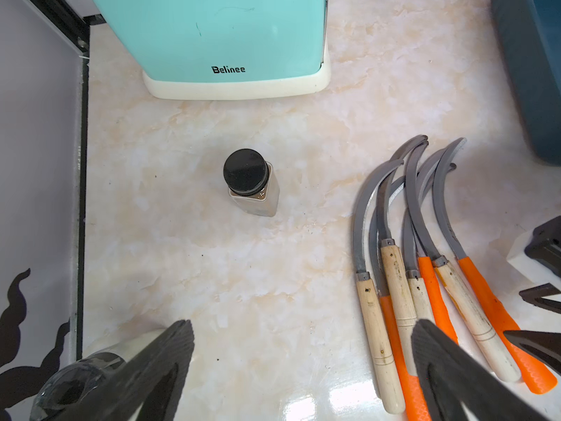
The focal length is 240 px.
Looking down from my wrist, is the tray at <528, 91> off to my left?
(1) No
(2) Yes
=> 1
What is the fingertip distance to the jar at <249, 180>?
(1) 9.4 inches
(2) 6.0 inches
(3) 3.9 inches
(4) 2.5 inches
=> 2
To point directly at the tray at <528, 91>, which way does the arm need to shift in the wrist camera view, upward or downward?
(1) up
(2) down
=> 1
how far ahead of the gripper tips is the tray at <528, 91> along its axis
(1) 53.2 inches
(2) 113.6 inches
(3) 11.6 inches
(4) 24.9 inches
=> 3
